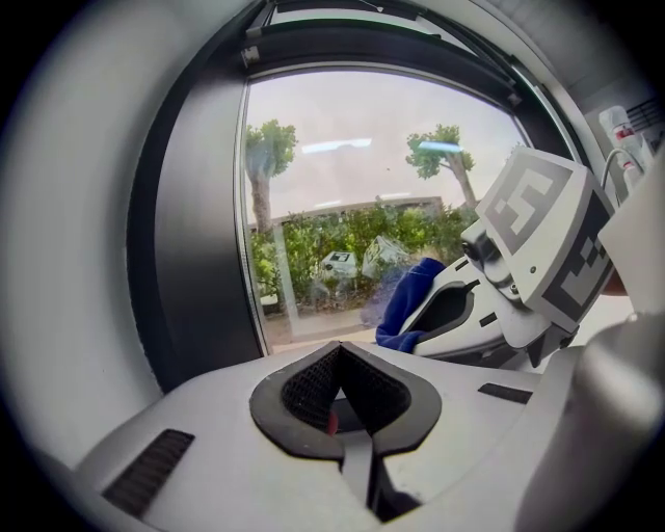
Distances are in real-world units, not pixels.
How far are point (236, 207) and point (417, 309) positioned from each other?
26.4cm

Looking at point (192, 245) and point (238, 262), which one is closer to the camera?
point (192, 245)

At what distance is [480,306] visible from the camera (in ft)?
0.307

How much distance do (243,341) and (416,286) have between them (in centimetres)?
20.8

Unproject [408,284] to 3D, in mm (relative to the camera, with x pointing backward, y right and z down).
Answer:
(-174, 83, 25)

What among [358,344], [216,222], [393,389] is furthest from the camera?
[216,222]

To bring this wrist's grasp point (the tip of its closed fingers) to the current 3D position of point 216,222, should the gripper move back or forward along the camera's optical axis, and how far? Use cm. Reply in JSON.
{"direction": "forward", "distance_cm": 3.3}

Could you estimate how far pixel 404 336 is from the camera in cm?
13.8

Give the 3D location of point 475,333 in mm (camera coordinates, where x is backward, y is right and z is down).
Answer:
(-86, 99, 51)

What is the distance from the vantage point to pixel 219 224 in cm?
14.8

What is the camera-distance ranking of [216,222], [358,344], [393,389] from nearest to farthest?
[393,389], [358,344], [216,222]

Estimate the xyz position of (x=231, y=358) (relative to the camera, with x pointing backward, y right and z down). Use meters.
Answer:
(-0.123, -0.106, 0.095)

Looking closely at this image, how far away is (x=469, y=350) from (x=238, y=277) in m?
0.237

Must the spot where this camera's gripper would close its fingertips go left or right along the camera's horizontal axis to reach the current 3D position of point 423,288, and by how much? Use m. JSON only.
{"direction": "right", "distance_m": 0.089}

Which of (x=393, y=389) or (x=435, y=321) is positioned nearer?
(x=393, y=389)

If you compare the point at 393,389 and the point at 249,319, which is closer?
the point at 393,389

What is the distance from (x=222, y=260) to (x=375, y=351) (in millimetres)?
170

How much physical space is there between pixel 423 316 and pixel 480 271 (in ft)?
0.231

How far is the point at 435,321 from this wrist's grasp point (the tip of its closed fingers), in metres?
0.100

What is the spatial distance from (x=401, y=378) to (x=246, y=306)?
0.612ft

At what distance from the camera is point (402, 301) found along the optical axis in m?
0.173

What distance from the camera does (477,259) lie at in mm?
103

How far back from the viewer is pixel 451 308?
0.139m

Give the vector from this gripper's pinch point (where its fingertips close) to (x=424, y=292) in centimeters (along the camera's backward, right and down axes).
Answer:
(-5.4, 9.0, -2.0)

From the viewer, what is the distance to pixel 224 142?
0.155 m

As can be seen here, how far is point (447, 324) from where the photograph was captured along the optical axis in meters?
0.112

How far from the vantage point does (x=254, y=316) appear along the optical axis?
0.189m
